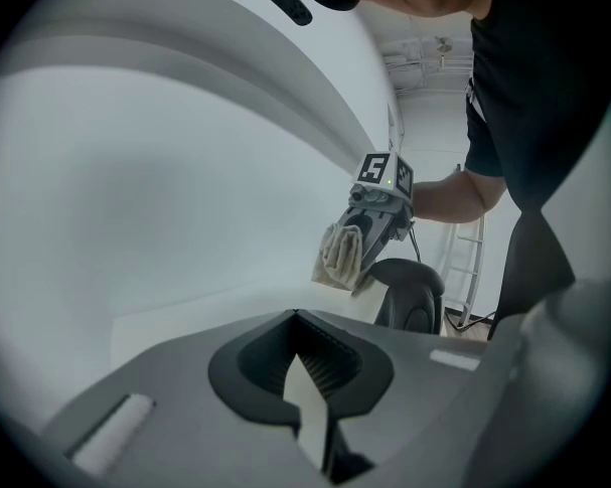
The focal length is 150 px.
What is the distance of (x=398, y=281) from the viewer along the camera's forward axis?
0.430 ft

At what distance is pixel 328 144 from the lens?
0.632 m

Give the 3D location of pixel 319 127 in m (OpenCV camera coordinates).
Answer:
(0.065, -0.501, 0.554)

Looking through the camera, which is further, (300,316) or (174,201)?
(174,201)

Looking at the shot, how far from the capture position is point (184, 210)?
27.9cm

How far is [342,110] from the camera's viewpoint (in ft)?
1.504

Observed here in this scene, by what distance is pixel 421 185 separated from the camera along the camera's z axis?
0.266 meters

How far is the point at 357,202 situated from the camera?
10.21 inches

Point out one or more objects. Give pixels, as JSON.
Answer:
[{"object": "kettle", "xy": [414, 295]}]

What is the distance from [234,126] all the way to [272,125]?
0.132m

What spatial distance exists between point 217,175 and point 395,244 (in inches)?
79.20

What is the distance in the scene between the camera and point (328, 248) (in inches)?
8.46

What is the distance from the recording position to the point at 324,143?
1.988 feet

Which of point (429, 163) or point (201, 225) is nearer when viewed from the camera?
point (201, 225)

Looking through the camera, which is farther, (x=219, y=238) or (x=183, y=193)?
(x=219, y=238)

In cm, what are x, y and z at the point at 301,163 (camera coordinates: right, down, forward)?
(-1.3, -30.2, 52.7)

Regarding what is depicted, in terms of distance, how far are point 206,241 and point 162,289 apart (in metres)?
0.161
